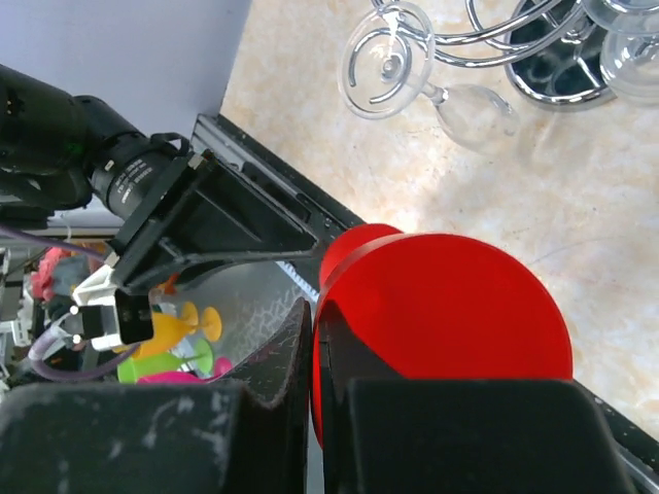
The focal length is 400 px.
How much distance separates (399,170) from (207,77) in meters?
0.522

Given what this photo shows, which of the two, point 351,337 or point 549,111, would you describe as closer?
point 351,337

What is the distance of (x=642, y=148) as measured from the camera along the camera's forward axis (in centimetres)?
36.9

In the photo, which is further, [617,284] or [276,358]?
[617,284]

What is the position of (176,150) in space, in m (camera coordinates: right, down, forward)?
(-0.109, -0.071, 0.287)

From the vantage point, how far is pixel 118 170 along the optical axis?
0.262 meters

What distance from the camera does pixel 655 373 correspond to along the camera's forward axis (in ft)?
1.215

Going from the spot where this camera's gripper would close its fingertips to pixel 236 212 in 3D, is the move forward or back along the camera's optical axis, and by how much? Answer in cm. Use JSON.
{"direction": "forward", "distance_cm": 9.2}

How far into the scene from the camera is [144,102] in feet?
2.604

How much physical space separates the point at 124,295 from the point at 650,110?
47.6 cm

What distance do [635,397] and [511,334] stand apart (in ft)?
1.129

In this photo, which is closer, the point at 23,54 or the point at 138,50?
the point at 23,54

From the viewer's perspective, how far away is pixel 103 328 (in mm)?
279

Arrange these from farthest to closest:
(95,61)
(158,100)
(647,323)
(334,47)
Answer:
(158,100) > (95,61) > (334,47) > (647,323)

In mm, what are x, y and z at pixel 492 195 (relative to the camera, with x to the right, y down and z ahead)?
(188, -64, 464)

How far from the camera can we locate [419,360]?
157 mm

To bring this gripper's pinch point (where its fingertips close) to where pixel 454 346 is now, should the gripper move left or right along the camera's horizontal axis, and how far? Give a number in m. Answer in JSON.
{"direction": "right", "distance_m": 0.052}

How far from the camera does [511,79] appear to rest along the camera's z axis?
1.411 ft

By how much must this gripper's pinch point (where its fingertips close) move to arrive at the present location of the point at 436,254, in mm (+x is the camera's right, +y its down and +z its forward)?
(43, -19, -1)

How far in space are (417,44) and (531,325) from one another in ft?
0.569

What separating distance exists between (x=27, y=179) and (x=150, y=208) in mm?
113

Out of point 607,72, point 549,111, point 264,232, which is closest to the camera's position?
point 264,232

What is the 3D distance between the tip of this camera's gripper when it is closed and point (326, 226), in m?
0.492

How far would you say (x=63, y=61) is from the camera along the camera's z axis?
2.204 feet

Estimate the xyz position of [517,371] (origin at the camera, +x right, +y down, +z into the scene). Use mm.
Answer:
(68, 44, 145)

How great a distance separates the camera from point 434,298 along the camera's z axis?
155 mm

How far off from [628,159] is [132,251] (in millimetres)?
432
